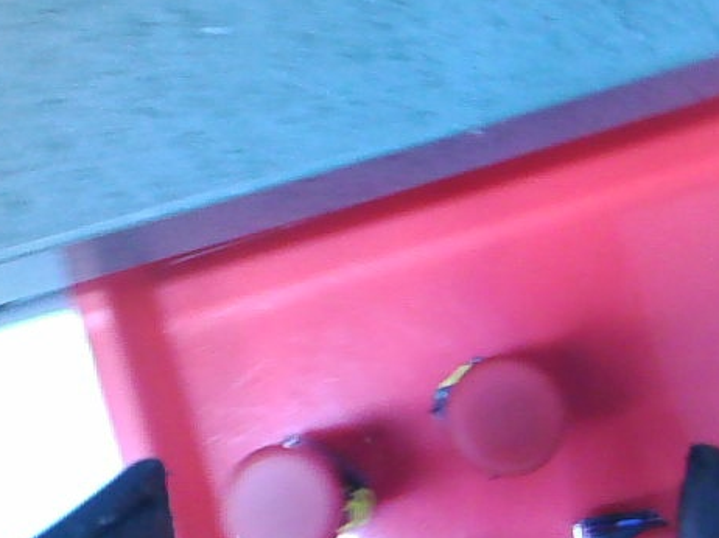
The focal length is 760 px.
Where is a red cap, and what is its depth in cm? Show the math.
Pixel: (287, 498)
Edges: (234, 477), (337, 528)
Span in the image = √((337 - 234)² + (528 - 477)²) = 115 px
Actual span ≈ 3.6 cm
Distance from the camera = focal length · actual span / span in the image = 760 · 3.6 / 115 = 23.8 cm
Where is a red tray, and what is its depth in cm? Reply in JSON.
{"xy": [708, 266], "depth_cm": 32.6}
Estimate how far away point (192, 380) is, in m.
0.32
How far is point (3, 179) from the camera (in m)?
0.24
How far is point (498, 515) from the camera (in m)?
0.31
